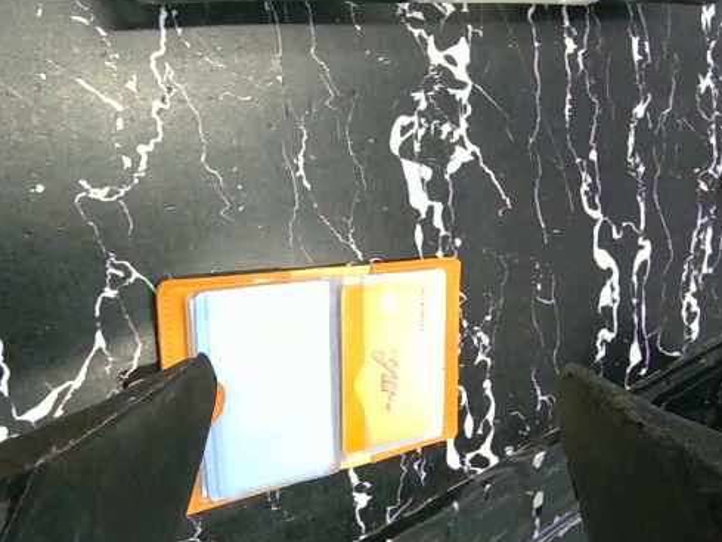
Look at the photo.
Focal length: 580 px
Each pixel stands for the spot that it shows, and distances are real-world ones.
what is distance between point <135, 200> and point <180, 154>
Close to 26 millimeters.
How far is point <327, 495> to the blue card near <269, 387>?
approx 76 millimeters
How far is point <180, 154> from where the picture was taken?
Approximately 239 millimeters.
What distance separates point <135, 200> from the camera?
It's 232 millimeters away.
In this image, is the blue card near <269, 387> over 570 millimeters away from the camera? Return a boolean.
False
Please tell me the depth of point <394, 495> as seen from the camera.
I'd say 315 millimeters.
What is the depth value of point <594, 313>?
Looks like 386 millimeters.
